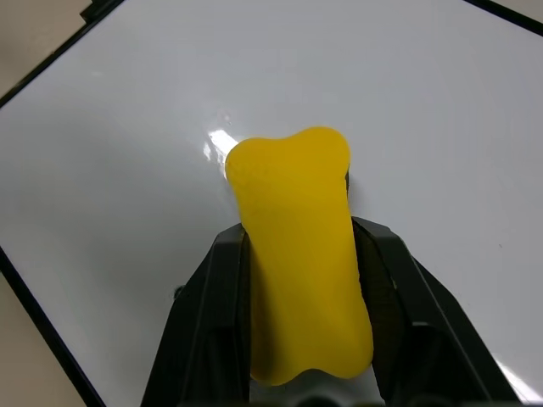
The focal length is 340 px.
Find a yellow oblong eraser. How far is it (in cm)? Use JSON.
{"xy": [310, 320], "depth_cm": 7.9}
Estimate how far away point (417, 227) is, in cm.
10.7
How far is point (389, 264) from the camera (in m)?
0.070
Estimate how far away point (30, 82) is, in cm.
13.7
